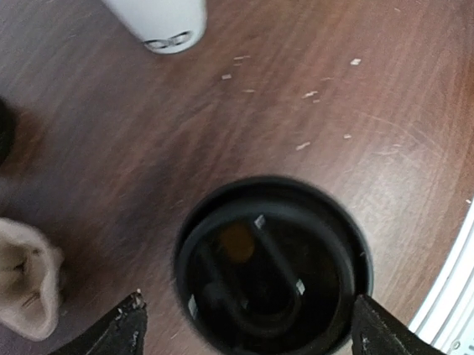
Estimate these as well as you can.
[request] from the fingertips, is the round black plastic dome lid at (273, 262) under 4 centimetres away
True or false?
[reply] true
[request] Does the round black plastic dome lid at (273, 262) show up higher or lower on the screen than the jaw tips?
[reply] higher
